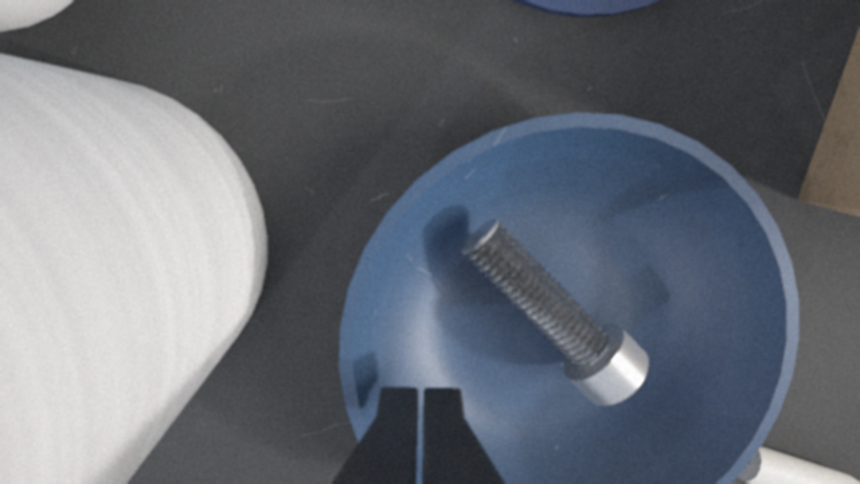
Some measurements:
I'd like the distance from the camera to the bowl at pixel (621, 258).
In this image, the depth of the bowl is roughly 151 mm.
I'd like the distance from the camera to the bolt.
In this image, the depth of the bolt is roughly 135 mm.
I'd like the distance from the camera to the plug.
In this image, the depth of the plug is roughly 160 mm.
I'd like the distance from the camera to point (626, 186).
In this image, the depth of point (626, 186) is roughly 140 mm.
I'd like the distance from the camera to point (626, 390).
In this image, the depth of point (626, 390) is roughly 135 mm.
